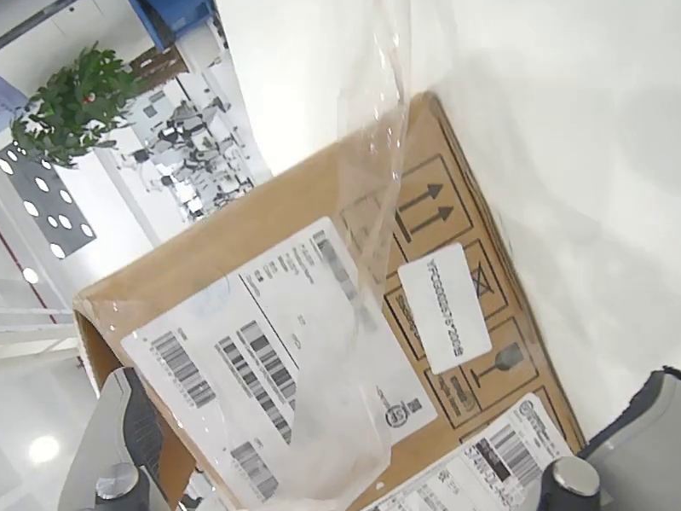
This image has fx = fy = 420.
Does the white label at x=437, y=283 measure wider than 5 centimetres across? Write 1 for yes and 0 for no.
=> 0
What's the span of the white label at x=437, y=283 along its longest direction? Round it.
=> Roughly 5 centimetres.
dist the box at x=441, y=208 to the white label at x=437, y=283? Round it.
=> Roughly 4 centimetres.
